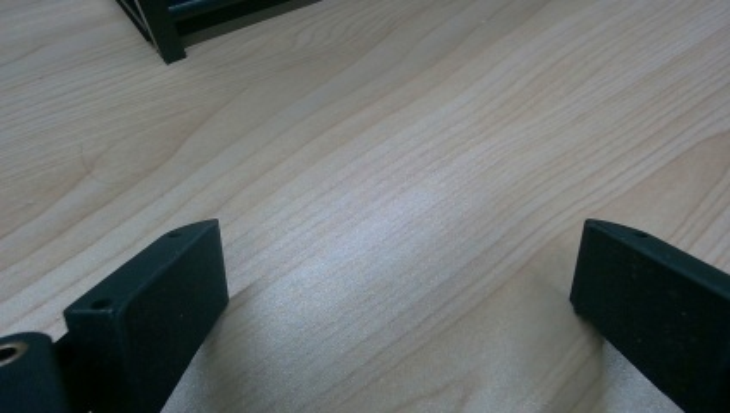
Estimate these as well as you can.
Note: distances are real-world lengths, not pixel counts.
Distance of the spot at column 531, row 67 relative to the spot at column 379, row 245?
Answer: 126 mm
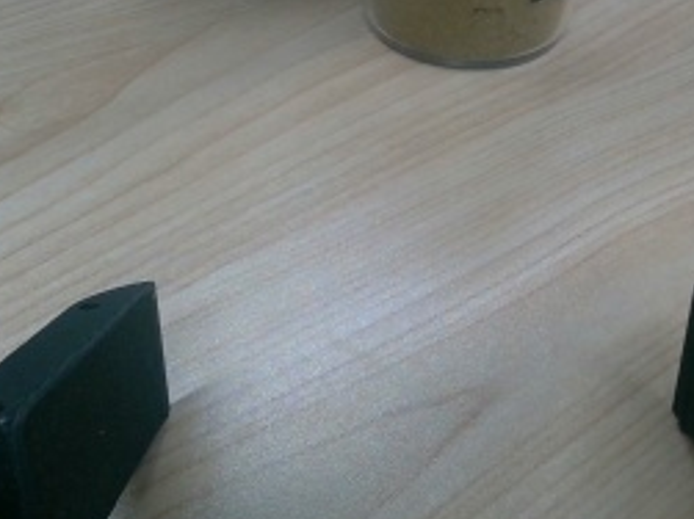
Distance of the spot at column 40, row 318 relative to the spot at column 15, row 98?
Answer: 83 mm
